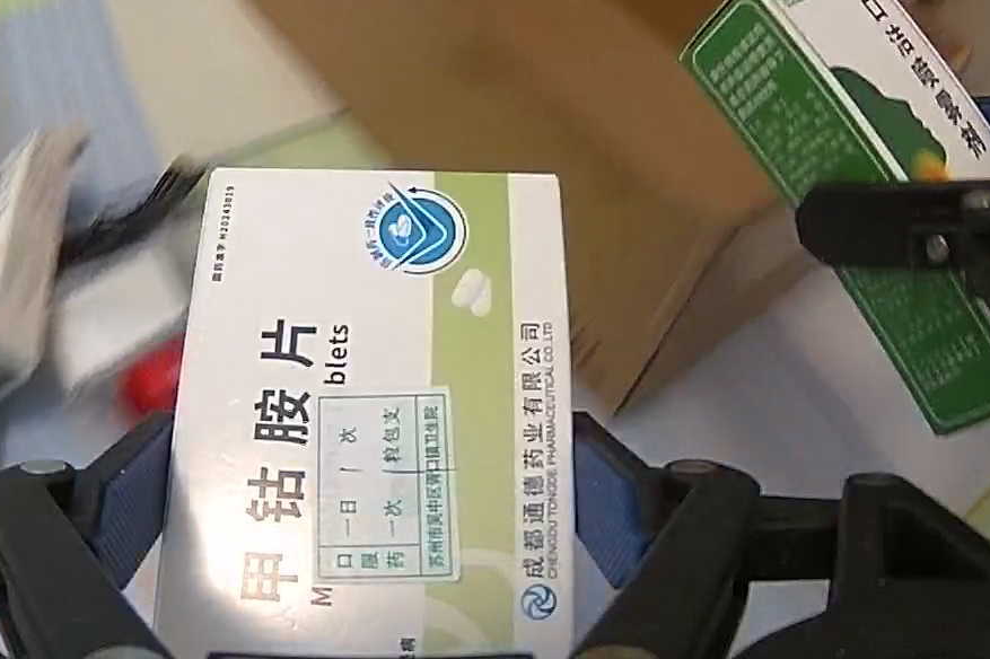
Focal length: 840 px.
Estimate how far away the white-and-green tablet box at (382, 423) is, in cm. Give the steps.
Actual span ~ 6.8 cm
Endpoints: (173, 421), (570, 425)
Apparent span = sqrt((570 - 173)**2 + (425 - 421)**2) = 397 px
Distance from the camera = focal length * actual span / apparent span = 840 * 6.8 / 397 = 14.4 cm
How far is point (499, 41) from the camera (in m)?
0.293
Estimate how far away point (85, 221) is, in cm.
39.0
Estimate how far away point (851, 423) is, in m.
0.342
